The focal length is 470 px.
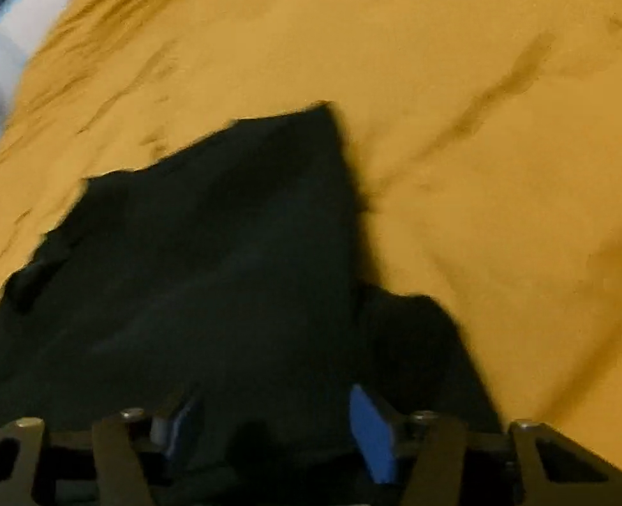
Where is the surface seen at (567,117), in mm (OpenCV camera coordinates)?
(105, -56, 170)

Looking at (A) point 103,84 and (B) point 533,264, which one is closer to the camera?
(B) point 533,264

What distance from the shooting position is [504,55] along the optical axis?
21.5 cm

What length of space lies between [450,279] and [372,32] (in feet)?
0.729

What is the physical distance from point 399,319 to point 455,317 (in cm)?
2.0

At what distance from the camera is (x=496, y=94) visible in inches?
8.07

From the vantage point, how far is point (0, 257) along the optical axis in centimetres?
59.8

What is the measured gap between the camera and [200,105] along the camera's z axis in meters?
0.432

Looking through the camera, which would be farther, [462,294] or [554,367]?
[462,294]

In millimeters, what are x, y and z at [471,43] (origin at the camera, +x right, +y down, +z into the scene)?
(89, -116, 237)

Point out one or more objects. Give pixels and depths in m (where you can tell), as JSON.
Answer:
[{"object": "yellow sheet", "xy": [542, 104], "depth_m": 0.183}, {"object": "garment", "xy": [210, 284]}]

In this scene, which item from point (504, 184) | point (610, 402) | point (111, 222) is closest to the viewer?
point (610, 402)

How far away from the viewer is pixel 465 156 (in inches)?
7.82

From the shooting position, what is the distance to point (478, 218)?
0.175 m

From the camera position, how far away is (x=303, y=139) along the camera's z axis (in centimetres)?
26.6

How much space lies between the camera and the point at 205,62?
0.541 meters

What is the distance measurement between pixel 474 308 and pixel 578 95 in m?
0.104

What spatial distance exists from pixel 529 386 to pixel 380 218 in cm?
10.3
